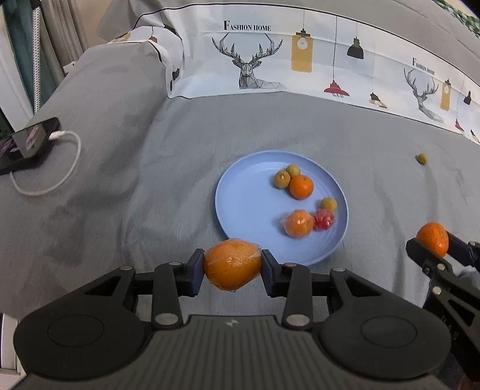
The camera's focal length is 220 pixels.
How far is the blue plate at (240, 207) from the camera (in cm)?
32.7
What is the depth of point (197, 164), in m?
0.382
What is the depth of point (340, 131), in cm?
44.7
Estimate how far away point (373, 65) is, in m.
0.498
